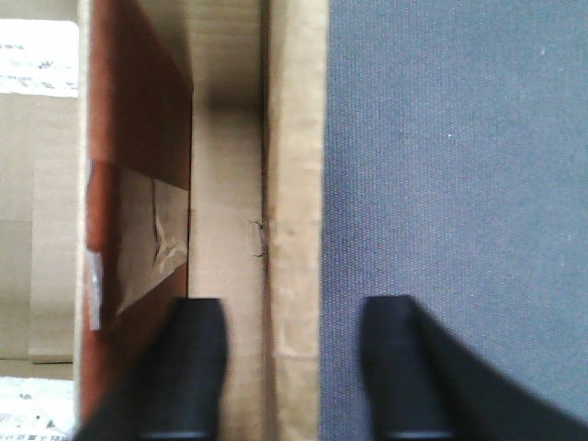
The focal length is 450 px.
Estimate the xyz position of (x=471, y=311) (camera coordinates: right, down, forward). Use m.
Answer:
(0.107, 0.064, 0.273)

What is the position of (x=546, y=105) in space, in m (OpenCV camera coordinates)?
(0.151, -0.060, 0.272)

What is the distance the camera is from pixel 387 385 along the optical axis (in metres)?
0.078

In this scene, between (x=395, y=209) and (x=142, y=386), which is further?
(x=395, y=209)

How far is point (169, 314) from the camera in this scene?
99mm

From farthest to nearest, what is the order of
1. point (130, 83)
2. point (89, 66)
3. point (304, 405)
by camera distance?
point (130, 83) → point (89, 66) → point (304, 405)

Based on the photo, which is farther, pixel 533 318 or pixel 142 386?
pixel 533 318

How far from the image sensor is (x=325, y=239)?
26.0 cm

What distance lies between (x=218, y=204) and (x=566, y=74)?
220 millimetres

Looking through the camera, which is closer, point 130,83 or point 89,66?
point 89,66

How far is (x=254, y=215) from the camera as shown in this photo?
0.260 metres

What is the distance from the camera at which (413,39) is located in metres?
0.269

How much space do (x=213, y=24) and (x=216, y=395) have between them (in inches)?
8.55

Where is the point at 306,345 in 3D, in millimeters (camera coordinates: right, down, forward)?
(2, 23, 75)

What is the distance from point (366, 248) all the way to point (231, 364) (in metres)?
0.104

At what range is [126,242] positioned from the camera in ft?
0.414

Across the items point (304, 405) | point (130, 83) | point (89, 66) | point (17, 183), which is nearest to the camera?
point (304, 405)

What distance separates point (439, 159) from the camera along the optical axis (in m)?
0.272

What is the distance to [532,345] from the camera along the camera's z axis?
0.896 feet

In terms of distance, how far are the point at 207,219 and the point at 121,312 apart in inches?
5.61

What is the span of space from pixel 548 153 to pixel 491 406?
0.816 ft

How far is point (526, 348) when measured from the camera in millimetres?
273
